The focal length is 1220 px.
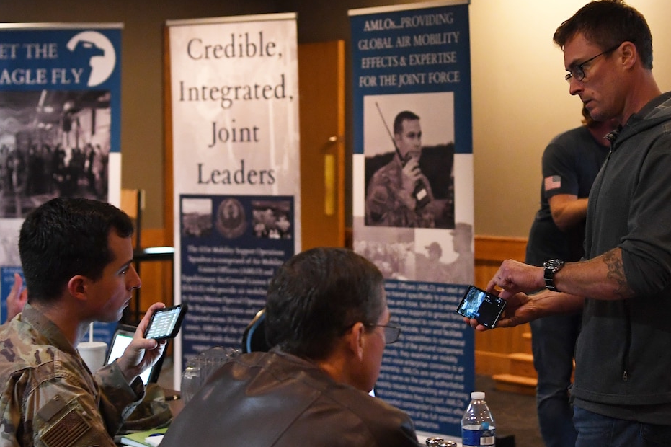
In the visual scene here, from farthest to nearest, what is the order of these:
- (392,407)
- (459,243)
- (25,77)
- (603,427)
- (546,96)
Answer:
(546,96) → (25,77) → (459,243) → (603,427) → (392,407)

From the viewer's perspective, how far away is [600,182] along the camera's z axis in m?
2.80

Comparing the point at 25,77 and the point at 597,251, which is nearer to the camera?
the point at 597,251

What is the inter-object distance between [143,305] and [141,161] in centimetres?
101

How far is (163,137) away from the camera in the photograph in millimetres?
8772

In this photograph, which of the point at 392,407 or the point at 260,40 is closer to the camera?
the point at 392,407

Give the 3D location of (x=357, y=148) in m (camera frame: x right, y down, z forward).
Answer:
(0.09, -0.33, 5.30)

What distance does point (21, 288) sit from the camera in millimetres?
3951

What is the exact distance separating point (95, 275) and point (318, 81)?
6.46 metres

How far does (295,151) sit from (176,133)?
0.67 meters

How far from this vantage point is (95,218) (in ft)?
8.05

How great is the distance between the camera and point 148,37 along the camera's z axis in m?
8.64

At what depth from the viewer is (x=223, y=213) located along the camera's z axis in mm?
5705

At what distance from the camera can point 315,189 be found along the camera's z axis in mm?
8766

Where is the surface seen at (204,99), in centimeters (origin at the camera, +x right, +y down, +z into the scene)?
(-61, -58, 574)

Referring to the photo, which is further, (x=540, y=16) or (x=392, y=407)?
(x=540, y=16)

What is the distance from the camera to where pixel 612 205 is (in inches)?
107

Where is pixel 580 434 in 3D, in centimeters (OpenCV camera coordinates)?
(56, 48, 277)

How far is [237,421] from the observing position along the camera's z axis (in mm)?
1720

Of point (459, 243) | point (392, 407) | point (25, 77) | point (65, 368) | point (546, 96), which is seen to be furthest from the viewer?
point (546, 96)

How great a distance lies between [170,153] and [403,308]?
13.1ft

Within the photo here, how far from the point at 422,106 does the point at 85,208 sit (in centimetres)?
274

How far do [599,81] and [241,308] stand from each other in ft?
10.6
